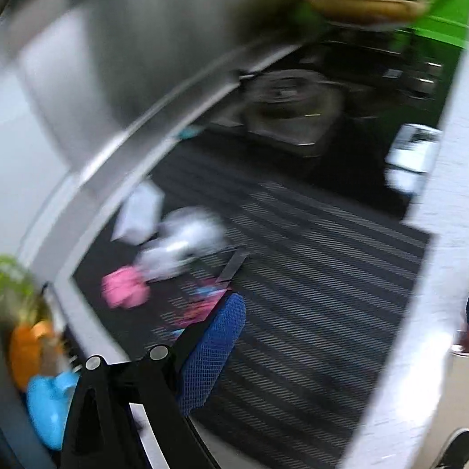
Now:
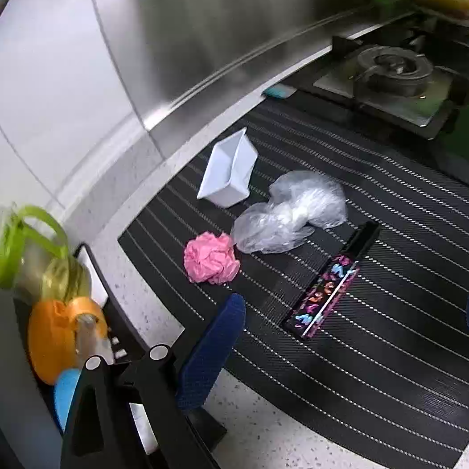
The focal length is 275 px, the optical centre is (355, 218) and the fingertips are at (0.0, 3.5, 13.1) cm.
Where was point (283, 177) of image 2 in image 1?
[172, 215]
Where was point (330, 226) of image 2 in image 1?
[210, 253]
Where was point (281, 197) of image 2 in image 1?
[166, 233]
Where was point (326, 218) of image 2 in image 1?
[203, 247]
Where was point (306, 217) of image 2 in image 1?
[186, 248]
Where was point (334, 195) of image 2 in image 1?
[212, 226]
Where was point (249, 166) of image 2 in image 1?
[152, 207]
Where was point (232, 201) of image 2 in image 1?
[140, 240]
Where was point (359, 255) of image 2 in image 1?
[234, 276]
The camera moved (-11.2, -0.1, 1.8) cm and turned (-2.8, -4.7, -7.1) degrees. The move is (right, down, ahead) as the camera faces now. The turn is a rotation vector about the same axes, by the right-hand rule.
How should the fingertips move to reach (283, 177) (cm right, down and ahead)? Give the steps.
In image 1: (172, 215)
Lens distortion: too large to triangulate
Estimated depth ≈ 26.0 cm
Right of the camera ≈ -7.1 cm
Down from the camera ≈ -4.0 cm
Offset = (right, down, depth) - fingertips = (-7.1, -4.0, 26.0) - (0.0, 3.5, 13.1) = (-7.1, -7.5, 12.9) cm
Between the fingers? no
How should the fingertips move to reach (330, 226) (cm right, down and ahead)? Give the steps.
In image 1: (210, 253)
Lens distortion: too large to triangulate
Estimated depth ≈ 26.2 cm
Right of the camera = (x - centre x) * depth / focal length = (330 - 355) * 26.2 / 275 = -2.4 cm
Down from the camera = (y - centre y) * depth / focal length = (226 - 218) * 26.2 / 275 = 0.8 cm
Offset = (right, down, depth) - fingertips = (-2.4, 0.8, 26.2) - (0.0, 3.5, 13.1) = (-2.4, -2.7, 13.1) cm
Between the fingers? no
